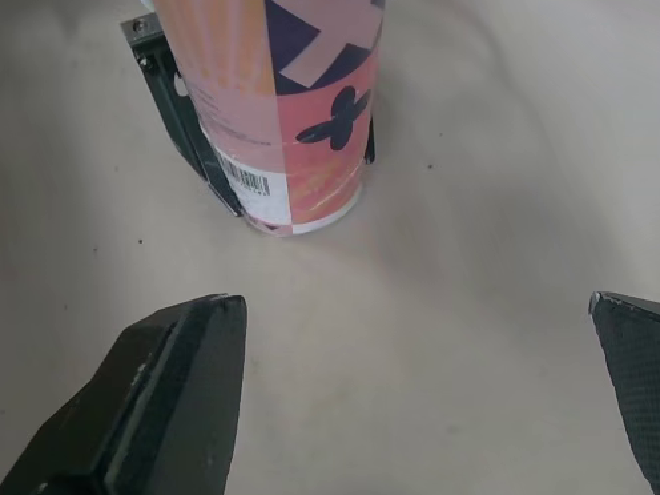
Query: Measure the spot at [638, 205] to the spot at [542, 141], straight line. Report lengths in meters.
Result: It's about 0.057 m.
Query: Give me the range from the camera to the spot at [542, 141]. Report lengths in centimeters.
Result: It's roughly 25.9 cm from the lens.
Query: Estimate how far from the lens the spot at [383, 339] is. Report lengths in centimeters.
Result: Somewhere near 20.9 cm.
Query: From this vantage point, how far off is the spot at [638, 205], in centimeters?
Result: That's 24.8 cm.
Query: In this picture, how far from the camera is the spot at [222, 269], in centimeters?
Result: That's 21.7 cm.
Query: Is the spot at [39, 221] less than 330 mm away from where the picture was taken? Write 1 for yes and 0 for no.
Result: 1
